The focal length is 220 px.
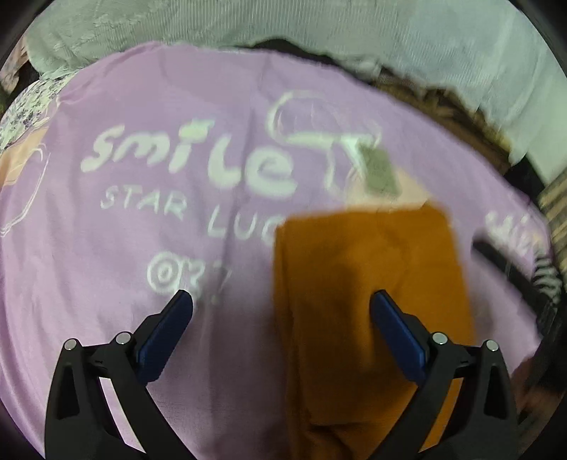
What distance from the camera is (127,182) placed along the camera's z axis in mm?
155

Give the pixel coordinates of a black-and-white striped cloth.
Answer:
(546, 279)

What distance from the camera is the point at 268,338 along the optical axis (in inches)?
5.32

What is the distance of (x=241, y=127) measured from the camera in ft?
0.734

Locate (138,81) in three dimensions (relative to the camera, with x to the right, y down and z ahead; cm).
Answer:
(-22.1, -23.4, 22.1)

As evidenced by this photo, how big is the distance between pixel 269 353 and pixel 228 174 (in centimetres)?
15.3

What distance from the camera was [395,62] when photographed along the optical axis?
34.5 cm

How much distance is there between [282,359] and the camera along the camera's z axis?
0.425 ft

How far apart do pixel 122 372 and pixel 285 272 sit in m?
0.115

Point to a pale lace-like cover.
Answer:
(319, 32)

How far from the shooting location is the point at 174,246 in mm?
142

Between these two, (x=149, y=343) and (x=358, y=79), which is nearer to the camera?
(x=149, y=343)

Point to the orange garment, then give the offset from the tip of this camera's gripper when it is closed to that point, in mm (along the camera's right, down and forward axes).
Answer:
(368, 283), offset (51, -5, -14)

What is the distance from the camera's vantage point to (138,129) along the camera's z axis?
0.612 ft

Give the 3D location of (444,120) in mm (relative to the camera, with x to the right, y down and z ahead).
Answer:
(469, -322, 429)

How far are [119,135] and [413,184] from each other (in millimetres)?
376

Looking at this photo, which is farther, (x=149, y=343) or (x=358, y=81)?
(x=358, y=81)

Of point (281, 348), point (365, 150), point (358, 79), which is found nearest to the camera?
point (281, 348)

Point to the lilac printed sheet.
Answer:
(124, 265)

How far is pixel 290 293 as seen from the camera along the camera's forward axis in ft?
0.451

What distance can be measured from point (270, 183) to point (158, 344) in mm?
165
